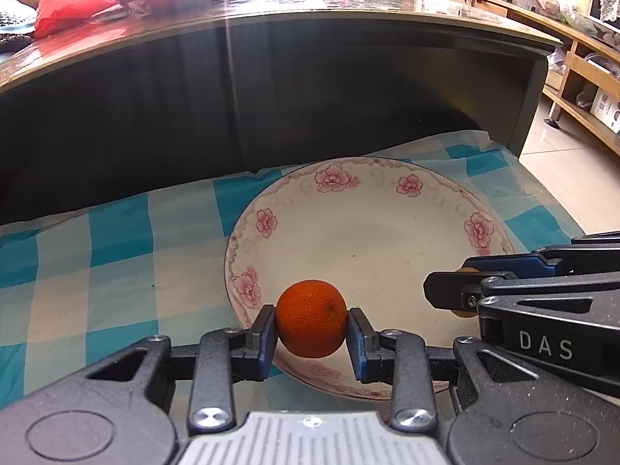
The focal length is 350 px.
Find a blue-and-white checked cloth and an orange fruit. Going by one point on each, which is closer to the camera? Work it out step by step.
Blue-and-white checked cloth: pixel (59, 292), depth: about 21.0 cm
Orange fruit: pixel (309, 310), depth: about 13.3 cm
Comparison: 13.3 < 21.0
Closer: orange fruit
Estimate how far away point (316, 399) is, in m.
0.176
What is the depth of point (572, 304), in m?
0.080
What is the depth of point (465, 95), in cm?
29.9
